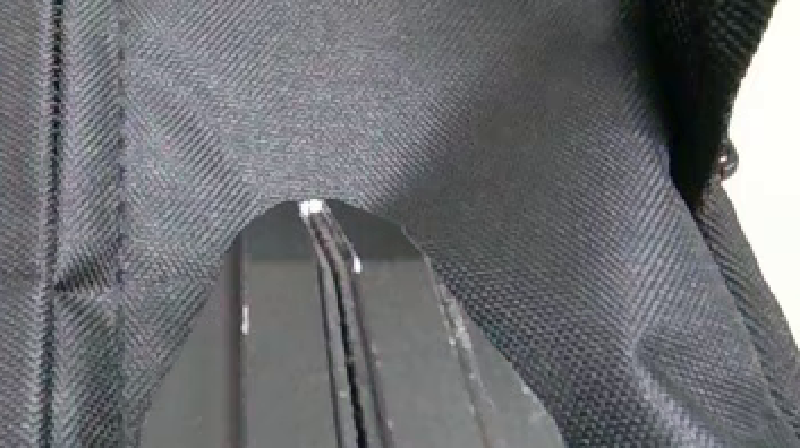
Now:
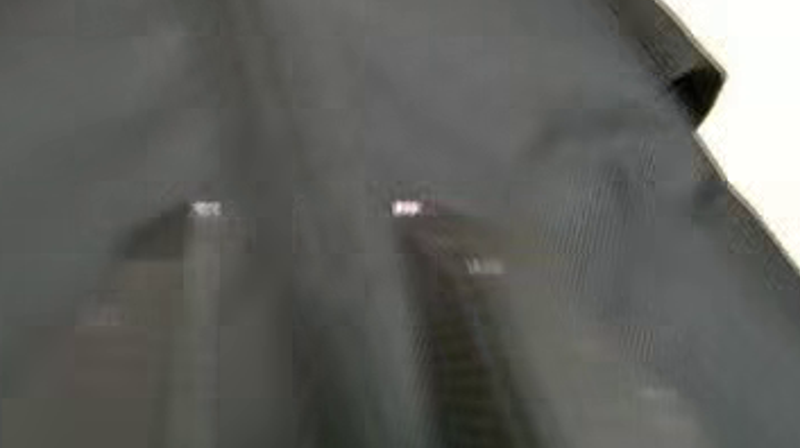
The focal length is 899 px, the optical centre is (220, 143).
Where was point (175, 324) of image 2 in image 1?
moved
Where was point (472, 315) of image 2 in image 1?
on the gripper
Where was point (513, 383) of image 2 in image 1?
on the gripper
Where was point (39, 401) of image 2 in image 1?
on the gripper
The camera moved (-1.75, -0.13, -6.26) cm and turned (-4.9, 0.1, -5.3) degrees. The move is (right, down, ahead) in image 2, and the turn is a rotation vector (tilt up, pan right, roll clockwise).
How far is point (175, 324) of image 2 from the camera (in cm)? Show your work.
In image 1: it moved, so can't triangulate
Depth by eye ≈ 7.3 cm
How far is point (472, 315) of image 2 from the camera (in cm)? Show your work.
In image 1: it moves with the camera, so can't triangulate
Depth by eye ≈ 7.2 cm
